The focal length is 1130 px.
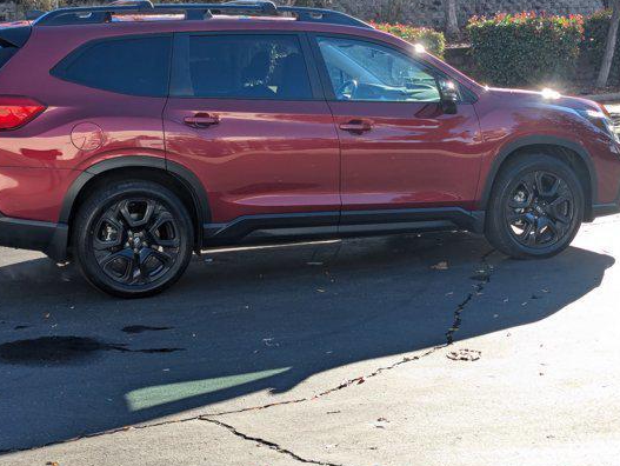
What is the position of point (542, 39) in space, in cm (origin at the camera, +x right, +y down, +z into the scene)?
(508, -422, 2471)

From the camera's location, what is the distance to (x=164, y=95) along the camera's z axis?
756cm

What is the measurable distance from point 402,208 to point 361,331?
1.59 meters

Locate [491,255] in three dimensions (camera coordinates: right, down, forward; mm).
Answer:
(1411, 178, 8846)

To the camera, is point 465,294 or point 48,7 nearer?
point 465,294

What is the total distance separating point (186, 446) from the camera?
16.4 ft

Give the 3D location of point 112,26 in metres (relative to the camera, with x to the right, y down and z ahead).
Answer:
(-1.34, -1.40, 7.61)

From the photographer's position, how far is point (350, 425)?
5246mm

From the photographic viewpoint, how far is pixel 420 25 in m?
32.5

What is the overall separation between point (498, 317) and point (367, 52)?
226cm

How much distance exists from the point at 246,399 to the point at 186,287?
2420mm

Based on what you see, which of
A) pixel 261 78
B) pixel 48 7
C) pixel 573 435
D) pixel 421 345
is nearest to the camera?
pixel 573 435

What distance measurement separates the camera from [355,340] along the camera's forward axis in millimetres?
6604

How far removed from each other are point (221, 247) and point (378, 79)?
1.68m

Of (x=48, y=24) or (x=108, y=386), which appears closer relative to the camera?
(x=108, y=386)

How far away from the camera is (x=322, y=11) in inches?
328

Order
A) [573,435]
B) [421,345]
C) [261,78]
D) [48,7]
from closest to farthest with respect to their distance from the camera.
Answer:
[573,435] → [421,345] → [261,78] → [48,7]

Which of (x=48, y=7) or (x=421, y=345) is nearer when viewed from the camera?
(x=421, y=345)

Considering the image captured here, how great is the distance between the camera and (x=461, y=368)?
6062 mm

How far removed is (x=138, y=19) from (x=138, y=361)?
2.67 m

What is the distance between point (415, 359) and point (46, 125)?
284 cm

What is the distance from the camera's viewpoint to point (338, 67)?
8067mm

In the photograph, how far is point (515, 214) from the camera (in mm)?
8586
